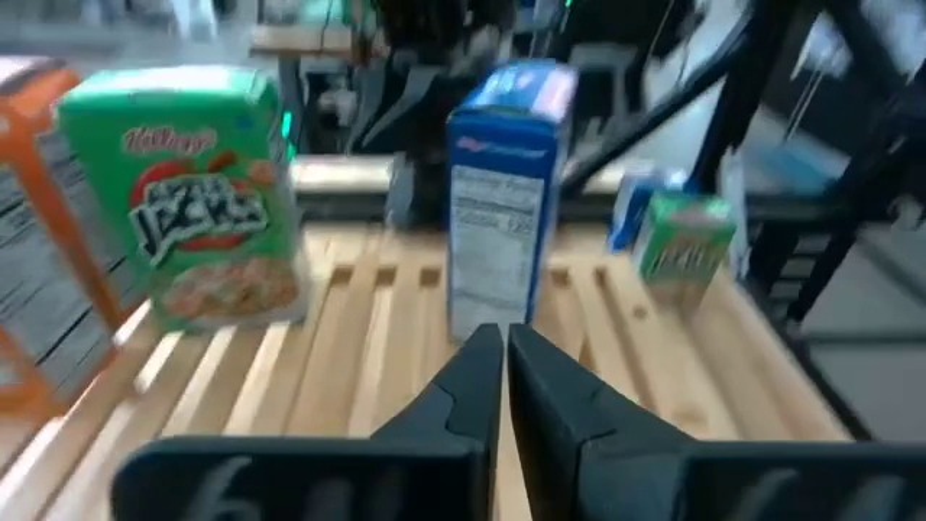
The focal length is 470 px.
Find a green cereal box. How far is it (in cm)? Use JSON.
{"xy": [171, 129], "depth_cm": 18.3}
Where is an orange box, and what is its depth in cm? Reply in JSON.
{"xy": [68, 291], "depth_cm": 20.2}
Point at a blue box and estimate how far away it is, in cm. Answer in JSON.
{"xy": [510, 122], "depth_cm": 17.9}
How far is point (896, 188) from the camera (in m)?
0.623
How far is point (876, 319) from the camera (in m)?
1.745
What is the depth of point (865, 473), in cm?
3.6
